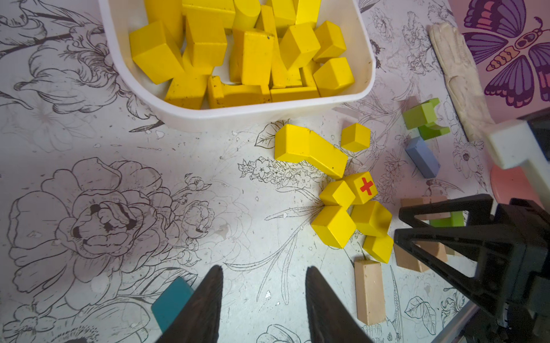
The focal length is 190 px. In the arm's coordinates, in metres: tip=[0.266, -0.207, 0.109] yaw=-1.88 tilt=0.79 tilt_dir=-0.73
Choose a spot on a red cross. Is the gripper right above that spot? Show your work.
Red cross: at (367, 185)
Where the gripper would land: (225, 248)
Offset right in the picture ~ 0.160 m
Offset up in the picture ~ 0.063 m
Picture right, in the arm's axes = (cos(yaw), sin(yaw)) = (cos(-1.88), sin(-1.88)) = (-0.304, -0.953)
Picture up, in the arm's axes = (-sin(yaw), cos(yaw)) = (0.953, -0.304)
Move = offset right * picture right + offset up * picture up = 0.160 * (-0.304, -0.953) + 0.063 * (0.953, -0.304) = (0.011, -0.172) m
Goal = tip + move = (0.266, -0.207) + (0.011, -0.172) = (0.277, -0.379) m
Length of the move = sqrt(0.011**2 + (-0.172)**2) = 0.172 m
Lined up (within 0.02 m)? 0.172 >= 0.02, so no
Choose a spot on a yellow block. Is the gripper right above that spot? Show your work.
Yellow block: at (155, 50)
Where the gripper would land: (225, 248)
Offset right in the picture ~ -0.072 m
Offset up in the picture ~ 0.146 m
Picture right, in the arm's axes = (cos(yaw), sin(yaw)) = (cos(-1.88), sin(-1.88)) = (-0.304, -0.953)
Picture up, in the arm's axes = (-sin(yaw), cos(yaw)) = (0.953, -0.304)
Move = offset right * picture right + offset up * picture up = -0.072 * (-0.304, -0.953) + 0.146 * (0.953, -0.304) = (0.161, 0.024) m
Goal = tip + move = (0.266, -0.207) + (0.161, 0.024) = (0.427, -0.183) m
Length of the move = sqrt(0.161**2 + 0.024**2) = 0.163 m
Lined up (within 0.02 m)? 0.163 >= 0.02, so no
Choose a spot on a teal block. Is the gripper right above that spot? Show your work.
Teal block: at (167, 306)
Where the gripper would land: (225, 248)
Offset right in the picture ~ -0.046 m
Offset up in the picture ~ -0.038 m
Picture right, in the arm's axes = (cos(yaw), sin(yaw)) = (cos(-1.88), sin(-1.88)) = (-0.304, -0.953)
Picture up, in the arm's axes = (-sin(yaw), cos(yaw)) = (0.953, -0.304)
Move = offset right * picture right + offset up * picture up = -0.046 * (-0.304, -0.953) + (-0.038) * (0.953, -0.304) = (-0.022, 0.055) m
Goal = tip + move = (0.266, -0.207) + (-0.022, 0.055) = (0.244, -0.152) m
Length of the move = sqrt((-0.022)**2 + 0.055**2) = 0.059 m
Lined up (within 0.02 m)? 0.059 >= 0.02, so no
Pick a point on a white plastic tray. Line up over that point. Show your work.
White plastic tray: at (123, 13)
Where the gripper would land: (225, 248)
Offset right in the picture ~ -0.096 m
Offset up in the picture ~ 0.169 m
Picture right, in the arm's axes = (cos(yaw), sin(yaw)) = (cos(-1.88), sin(-1.88)) = (-0.304, -0.953)
Picture up, in the arm's axes = (-sin(yaw), cos(yaw)) = (0.953, -0.304)
Move = offset right * picture right + offset up * picture up = -0.096 * (-0.304, -0.953) + 0.169 * (0.953, -0.304) = (0.190, 0.040) m
Goal = tip + move = (0.266, -0.207) + (0.190, 0.040) = (0.456, -0.167) m
Length of the move = sqrt(0.190**2 + 0.040**2) = 0.194 m
Lined up before the move (within 0.02 m)? 0.194 >= 0.02, so no
